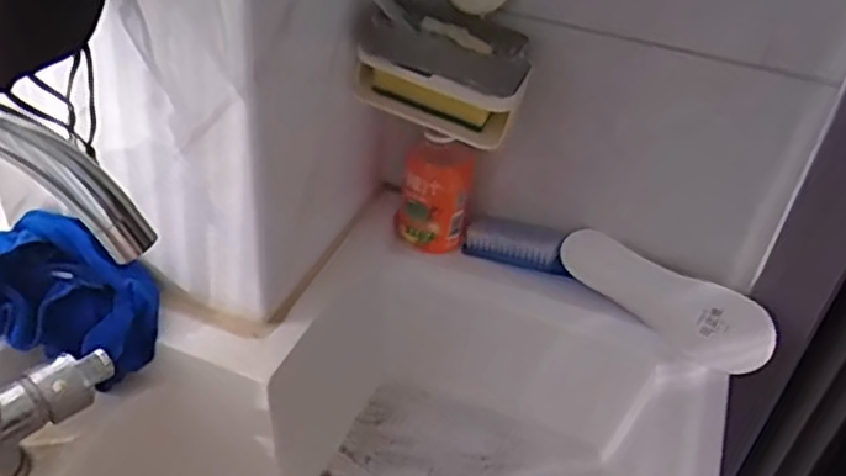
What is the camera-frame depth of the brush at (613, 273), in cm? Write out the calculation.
Edge pixels: (480, 216), (774, 353)
Real size across the view ≈ 30.4 cm
Size in pixels = √((774 − 480)² + (353 − 216)²) = 324 px
Focal length ≈ 770 px
Depth = focal length × real size ÷ size in pixels = 770 × 30.4 ÷ 324 = 72.2 cm
